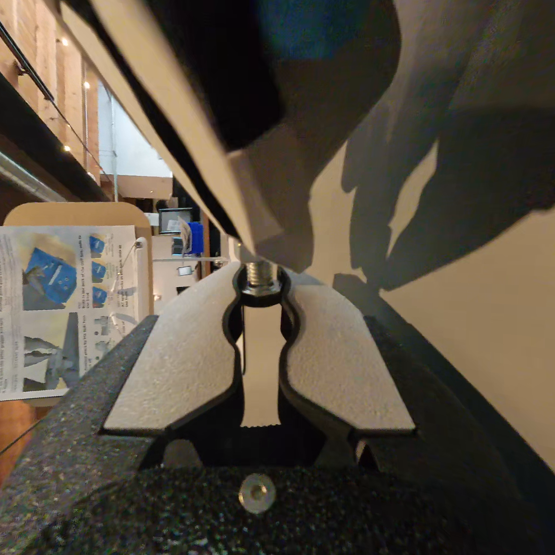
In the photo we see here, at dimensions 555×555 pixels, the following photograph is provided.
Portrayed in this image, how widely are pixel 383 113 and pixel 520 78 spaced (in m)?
0.051

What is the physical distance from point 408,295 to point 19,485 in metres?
0.109

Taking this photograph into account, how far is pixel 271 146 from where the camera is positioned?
2.43 inches

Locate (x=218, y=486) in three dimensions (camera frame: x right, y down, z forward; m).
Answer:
(-0.010, 0.035, 0.047)

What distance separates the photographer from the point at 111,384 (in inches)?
2.69

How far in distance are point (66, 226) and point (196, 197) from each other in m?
0.496

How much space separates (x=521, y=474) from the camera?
2.63 inches

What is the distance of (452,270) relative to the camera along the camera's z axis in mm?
85

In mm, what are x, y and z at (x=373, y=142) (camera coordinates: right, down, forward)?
(37, -52, 121)

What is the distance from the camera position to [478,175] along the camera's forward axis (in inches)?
3.10

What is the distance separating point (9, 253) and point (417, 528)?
0.628m

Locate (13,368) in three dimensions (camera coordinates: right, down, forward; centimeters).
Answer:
(-43.2, 15.0, 45.3)

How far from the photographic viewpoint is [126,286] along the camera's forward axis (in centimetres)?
49.3

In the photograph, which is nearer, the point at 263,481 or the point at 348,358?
the point at 263,481

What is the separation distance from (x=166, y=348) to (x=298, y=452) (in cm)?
4.6

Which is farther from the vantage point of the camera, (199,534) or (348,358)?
(348,358)

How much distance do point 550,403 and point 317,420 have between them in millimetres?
47

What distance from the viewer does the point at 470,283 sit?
0.263ft

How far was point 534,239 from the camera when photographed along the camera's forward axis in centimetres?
6.6

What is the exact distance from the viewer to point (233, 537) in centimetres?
4.2
